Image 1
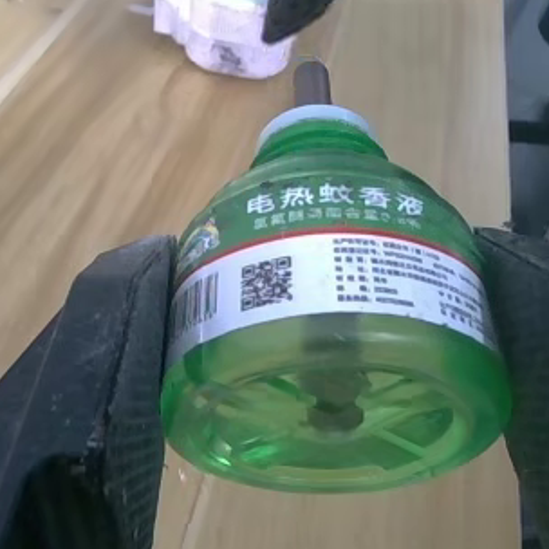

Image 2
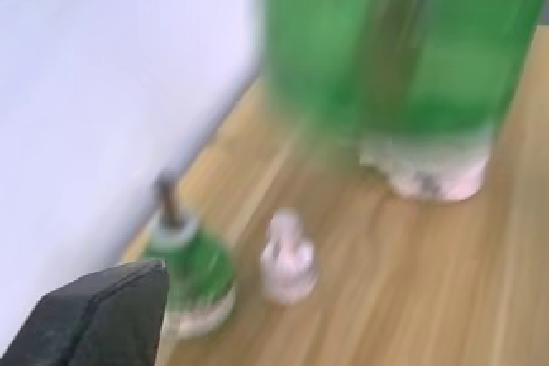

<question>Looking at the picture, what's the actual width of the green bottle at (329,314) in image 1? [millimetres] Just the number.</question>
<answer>35</answer>
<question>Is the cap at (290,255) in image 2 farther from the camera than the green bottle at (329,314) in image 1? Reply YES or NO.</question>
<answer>YES</answer>
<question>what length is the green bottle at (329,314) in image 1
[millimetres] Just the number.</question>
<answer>56</answer>
